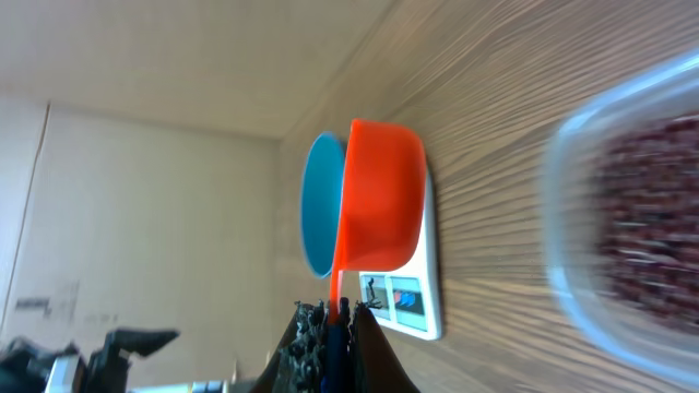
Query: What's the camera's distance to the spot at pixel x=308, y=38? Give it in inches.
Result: ~23.4 in.
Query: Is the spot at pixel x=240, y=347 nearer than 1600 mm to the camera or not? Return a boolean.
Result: True
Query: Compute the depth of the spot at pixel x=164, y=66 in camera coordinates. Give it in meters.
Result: ~0.699 m.
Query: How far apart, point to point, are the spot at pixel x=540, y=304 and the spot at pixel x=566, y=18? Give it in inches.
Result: ~8.2 in.
